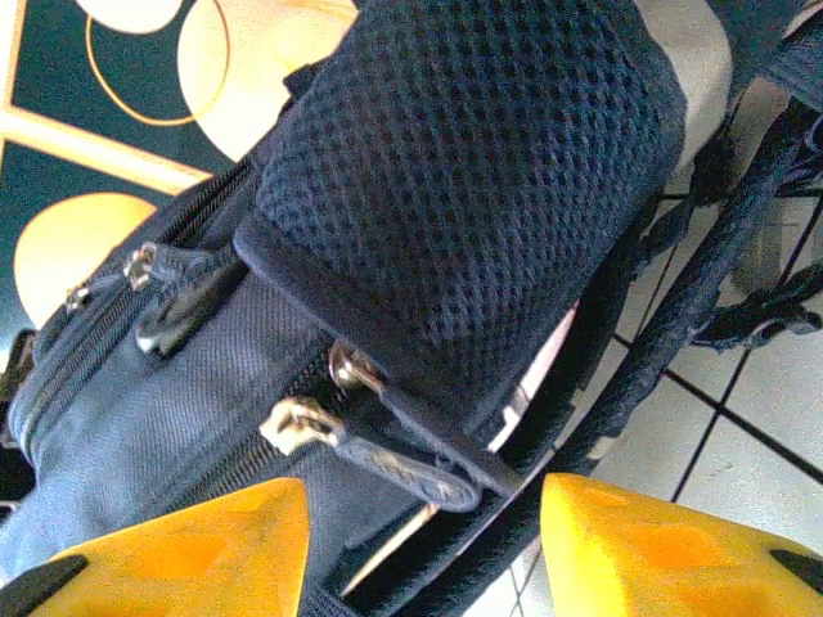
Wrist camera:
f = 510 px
the zipper @ (64,373) left or right of hand: Left.
forward gap from the gripper tips along the gripper's axis to the zipper @ (64,373): 9.7 cm.
